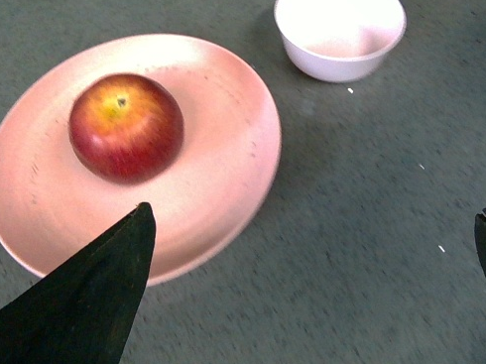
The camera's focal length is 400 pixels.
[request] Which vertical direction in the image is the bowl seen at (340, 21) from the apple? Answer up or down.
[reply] Up.
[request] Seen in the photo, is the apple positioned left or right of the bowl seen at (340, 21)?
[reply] Left.
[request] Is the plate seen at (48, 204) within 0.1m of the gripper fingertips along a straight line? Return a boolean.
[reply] False
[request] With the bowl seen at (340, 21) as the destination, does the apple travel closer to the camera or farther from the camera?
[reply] Farther.
